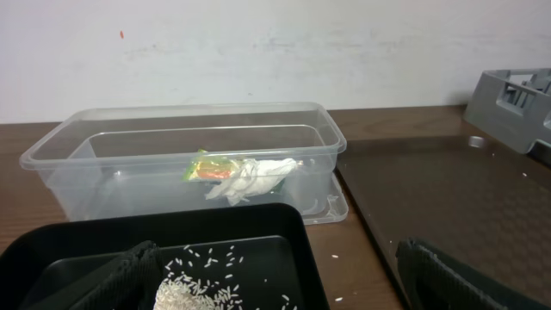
**Question:** Find how much the black tray at x=56, y=253 is above or below the end effector axis, per the wrist camera. (Unit: mm) Number only. Positive means up.
**Answer:** -140

